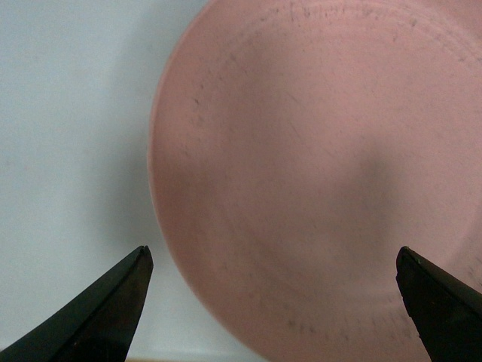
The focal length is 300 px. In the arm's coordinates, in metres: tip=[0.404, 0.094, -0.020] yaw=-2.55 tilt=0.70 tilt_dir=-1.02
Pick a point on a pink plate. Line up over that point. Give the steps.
Pink plate: pixel (315, 147)
Going straight down, the gripper lands at: (253, 246)
Offset right in the image ≈ 0.031 m
Offset up in the image ≈ 0.051 m
Image right, in the arm's axes = (cos(yaw), sin(yaw)) = (cos(-2.55), sin(-2.55)) = (-0.830, -0.558)
Image up, in the arm's axes = (-sin(yaw), cos(yaw)) = (0.558, -0.830)
Move = offset right * image right + offset up * image up = 0.031 * (-0.830, -0.558) + 0.051 * (0.558, -0.830) = (0.003, -0.060) m
New position = tip + move = (0.404, 0.094) + (0.003, -0.060) = (0.407, 0.034) m
Distance to move = sqrt(0.003^2 + (-0.060)^2) = 0.060 m
Lined up to begin with (within 0.02 m)? 0.060 >= 0.02, so no
